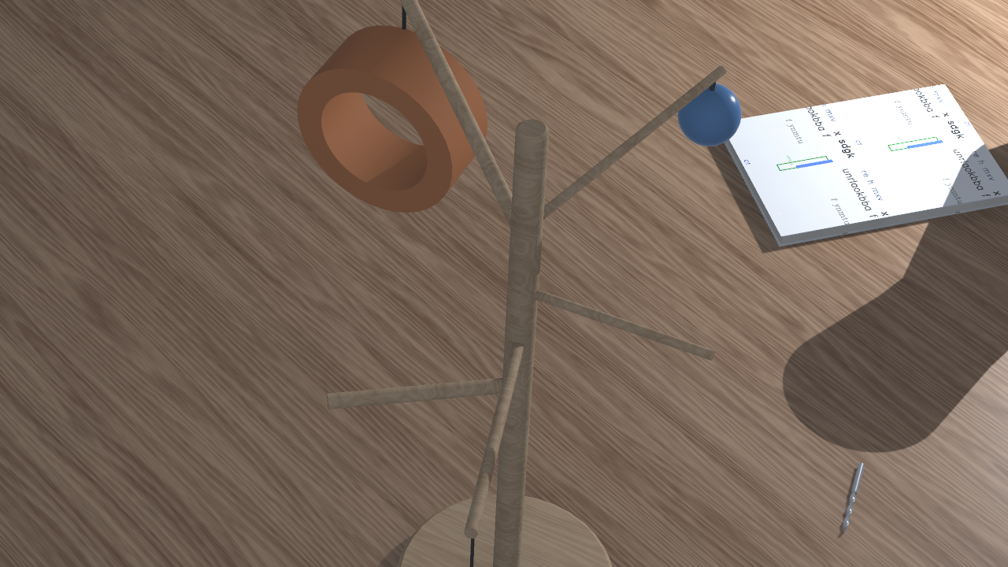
Comparing the book at (865, 164) with the ball at (711, 116), the object at greater depth is the book.
Out of the point at (768, 70) and the point at (624, 413), the one further from the camera is the point at (768, 70).
Between the point at (414, 559) and the point at (987, 182), the nearer to the camera turns out to be the point at (414, 559).
The estimated depth of the point at (506, 361) from the camera is 127 centimetres.
As the crow flies, the ball at (711, 116) to the point at (768, 70) is 61 centimetres.
The range from the camera to the point at (521, 545) is 146 centimetres.
The point at (442, 190) sits 128 centimetres from the camera.
